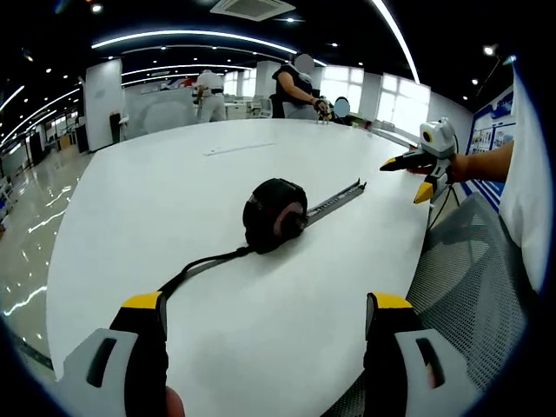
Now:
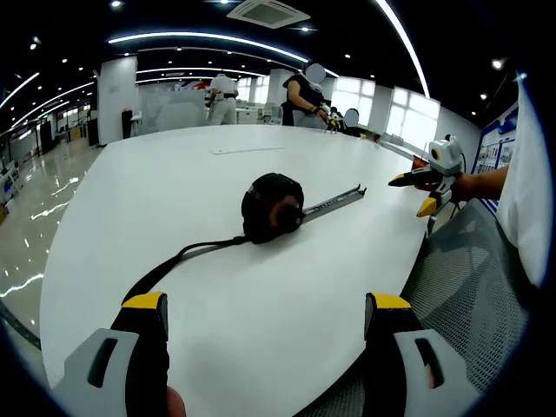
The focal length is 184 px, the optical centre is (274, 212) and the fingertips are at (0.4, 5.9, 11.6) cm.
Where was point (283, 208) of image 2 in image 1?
[287, 216]
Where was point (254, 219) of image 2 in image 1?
[258, 229]
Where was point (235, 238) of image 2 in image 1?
[239, 249]
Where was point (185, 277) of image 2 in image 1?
[191, 294]
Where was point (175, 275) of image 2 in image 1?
[181, 293]
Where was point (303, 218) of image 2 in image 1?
[307, 222]
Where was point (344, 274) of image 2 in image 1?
[351, 278]
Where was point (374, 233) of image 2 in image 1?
[378, 230]
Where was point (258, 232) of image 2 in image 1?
[262, 242]
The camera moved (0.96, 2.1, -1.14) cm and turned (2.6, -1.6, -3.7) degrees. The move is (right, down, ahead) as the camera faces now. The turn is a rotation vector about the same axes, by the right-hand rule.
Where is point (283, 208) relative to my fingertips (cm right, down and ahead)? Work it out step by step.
In image 1: (287, 216)
Lens distortion: small
With the camera's turn undone = (287, 216) rotated by (-2.6, 1.6, 3.7) degrees = (292, 225)
Shift in y = 225 - 208 = 17 px
Pixels from centre = 225 - 212 = 13 px
Depth = (focal length * move down - pixels from centre * move ahead) / shift = (184 * 2.1 - 13 * (-1.14)) / 17 = (386.4 - (-14.82)) / 17 = 401.22 / 17 = 23.6 cm
Right of the camera = (x - centre x) * depth / focal length = (283 - 274) * 23.6 / 184 = 1.2 cm
Down from the camera = (y - centre y) * depth / focal length = (208 - 212) * 23.6 / 184 = -0.5 cm
From the fingertips = (right, down, depth) - fingertips = (1.2, -0.5, 23.6) - (0.4, 5.9, 11.6) = (0.8, -6.4, 12.0) cm
Would closing now pinch that exact spot? no
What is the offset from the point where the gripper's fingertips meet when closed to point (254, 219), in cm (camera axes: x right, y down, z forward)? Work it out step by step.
In image 1: (258, 229)
Lens distortion: small
With the camera's turn undone = (258, 229) rotated by (-2.6, 1.6, 3.7) degrees = (262, 237)
Shift in y = 237 - 219 = 18 px
Pixels from centre = 237 - 212 = 25 px
Depth = (focal length * move down - pixels from centre * move ahead) / shift = (184 * 2.1 - 25 * (-1.14)) / 18 = (386.4 - (-28.5)) / 18 = 414.9 / 18 = 23.0 cm
Right of the camera = (x - centre x) * depth / focal length = (254 - 274) * 23.0 / 184 = -2.5 cm
Down from the camera = (y - centre y) * depth / focal length = (219 - 212) * 23.0 / 184 = 0.9 cm
From the fingertips = (right, down, depth) - fingertips = (-2.5, 0.9, 23.0) - (0.4, 5.9, 11.6) = (-2.9, -5.0, 11.4) cm
Would closing now pinch that exact spot? no
